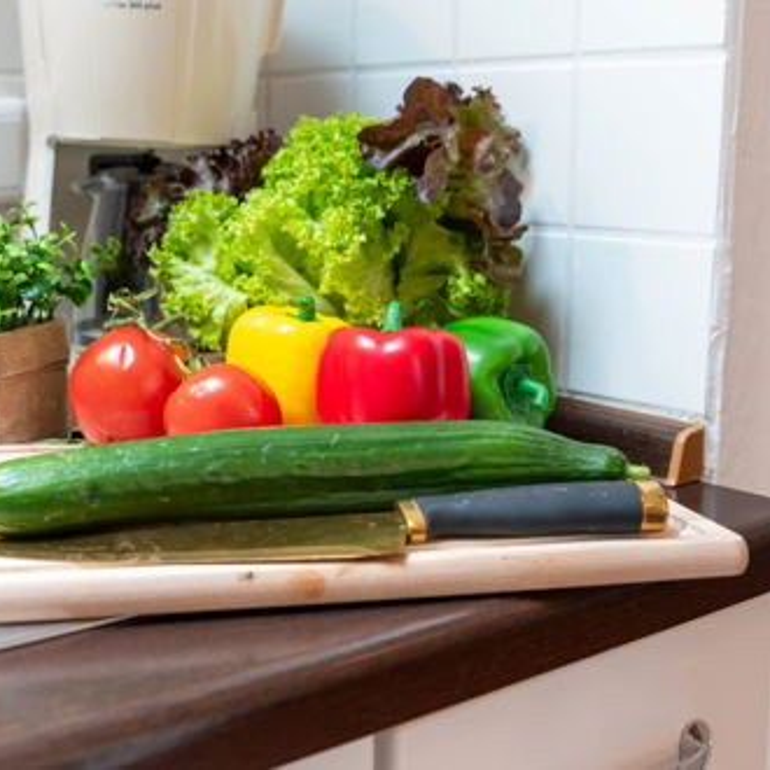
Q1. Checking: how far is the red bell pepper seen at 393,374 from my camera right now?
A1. Measured from the camera, the red bell pepper seen at 393,374 is 1049 millimetres away.

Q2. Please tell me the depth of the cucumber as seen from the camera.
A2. In this image, the depth of the cucumber is roughly 944 millimetres.

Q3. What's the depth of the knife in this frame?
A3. The distance from the camera to the knife is 934 millimetres.

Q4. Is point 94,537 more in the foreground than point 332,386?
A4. Yes

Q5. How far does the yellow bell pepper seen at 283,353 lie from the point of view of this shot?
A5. The yellow bell pepper seen at 283,353 has a depth from the camera of 1105 millimetres.

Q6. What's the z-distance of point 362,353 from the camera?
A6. Relative to the camera, point 362,353 sits at a depth of 1057 millimetres.

